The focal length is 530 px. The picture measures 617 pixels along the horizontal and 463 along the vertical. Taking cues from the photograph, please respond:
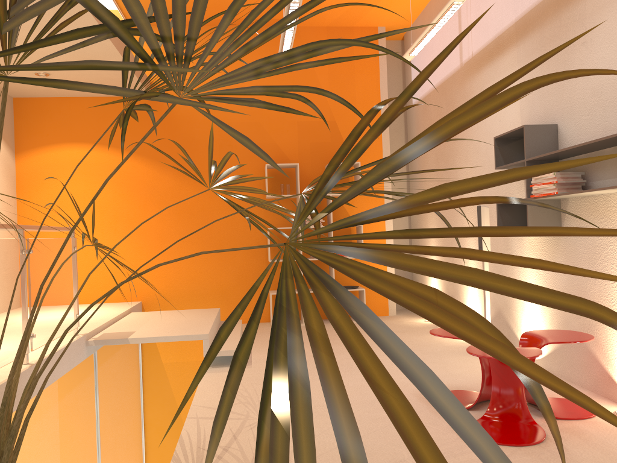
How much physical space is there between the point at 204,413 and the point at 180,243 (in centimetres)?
367

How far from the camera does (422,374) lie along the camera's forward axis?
677 millimetres

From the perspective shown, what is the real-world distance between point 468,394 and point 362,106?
4475mm

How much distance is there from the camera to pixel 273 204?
270cm

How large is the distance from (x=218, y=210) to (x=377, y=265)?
7.24 feet

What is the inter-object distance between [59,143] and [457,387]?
5.54 m

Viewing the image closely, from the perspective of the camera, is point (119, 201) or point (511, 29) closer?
point (511, 29)

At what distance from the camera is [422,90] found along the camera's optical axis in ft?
22.3

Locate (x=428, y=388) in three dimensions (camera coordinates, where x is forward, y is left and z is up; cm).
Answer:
(67, -15, -20)

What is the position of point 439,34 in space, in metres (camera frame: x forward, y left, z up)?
(6.11, -1.50, 2.26)

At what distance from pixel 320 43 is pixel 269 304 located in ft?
19.3

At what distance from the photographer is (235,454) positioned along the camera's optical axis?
2.75 meters

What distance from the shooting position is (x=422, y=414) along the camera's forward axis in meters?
3.25

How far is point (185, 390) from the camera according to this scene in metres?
6.81

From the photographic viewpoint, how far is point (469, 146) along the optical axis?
5387 millimetres

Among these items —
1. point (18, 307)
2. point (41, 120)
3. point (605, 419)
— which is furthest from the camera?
point (41, 120)

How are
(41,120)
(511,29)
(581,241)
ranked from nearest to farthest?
(581,241)
(511,29)
(41,120)

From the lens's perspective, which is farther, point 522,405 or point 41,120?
point 41,120

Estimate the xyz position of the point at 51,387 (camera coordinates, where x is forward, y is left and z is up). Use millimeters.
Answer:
(3805, 1830, -1114)

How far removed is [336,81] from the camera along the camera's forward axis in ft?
23.1

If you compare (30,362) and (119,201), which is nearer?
(30,362)

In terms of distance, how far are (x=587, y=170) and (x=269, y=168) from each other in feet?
13.5

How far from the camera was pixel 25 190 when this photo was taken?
21.7 feet
